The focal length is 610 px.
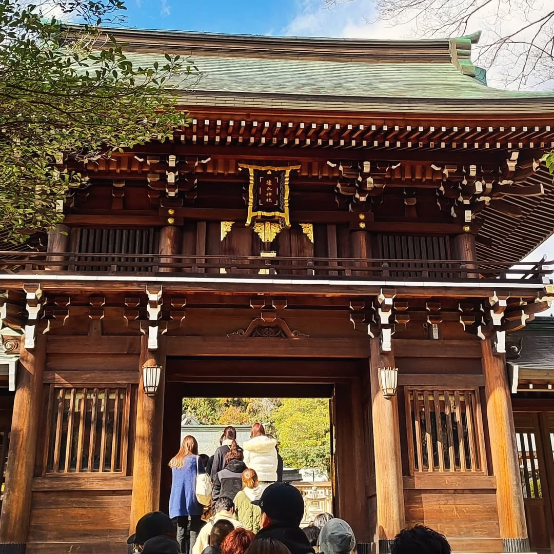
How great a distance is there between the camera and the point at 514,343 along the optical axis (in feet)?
36.3

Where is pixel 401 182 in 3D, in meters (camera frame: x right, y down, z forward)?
(2.23, -1.68, 10.91)

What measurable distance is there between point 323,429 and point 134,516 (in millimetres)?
27643

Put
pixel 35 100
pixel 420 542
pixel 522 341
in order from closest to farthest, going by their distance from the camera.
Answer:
pixel 420 542
pixel 35 100
pixel 522 341

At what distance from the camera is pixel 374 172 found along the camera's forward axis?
1055cm

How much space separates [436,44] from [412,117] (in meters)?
7.58

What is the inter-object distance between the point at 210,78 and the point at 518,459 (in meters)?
10.2

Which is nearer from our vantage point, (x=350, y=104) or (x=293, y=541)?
(x=293, y=541)

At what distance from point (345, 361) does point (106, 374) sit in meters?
4.45

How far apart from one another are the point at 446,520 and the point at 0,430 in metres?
8.24

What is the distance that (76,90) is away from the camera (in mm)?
6281

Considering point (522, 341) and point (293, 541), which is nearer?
point (293, 541)

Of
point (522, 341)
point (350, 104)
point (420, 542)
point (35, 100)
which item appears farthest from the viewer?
point (522, 341)

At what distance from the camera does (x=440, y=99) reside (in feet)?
32.1

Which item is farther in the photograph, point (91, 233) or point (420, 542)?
point (91, 233)

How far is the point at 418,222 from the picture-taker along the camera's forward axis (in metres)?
11.1

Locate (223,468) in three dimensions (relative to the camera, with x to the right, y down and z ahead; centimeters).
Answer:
(-71, 254, 813)

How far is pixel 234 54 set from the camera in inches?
624

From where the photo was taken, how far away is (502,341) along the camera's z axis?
10.2 meters

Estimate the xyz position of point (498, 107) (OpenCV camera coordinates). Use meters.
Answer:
(3.49, -2.66, 9.64)

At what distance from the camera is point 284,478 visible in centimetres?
3269

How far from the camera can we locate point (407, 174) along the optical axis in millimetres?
10797

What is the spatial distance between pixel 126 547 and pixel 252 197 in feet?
19.3
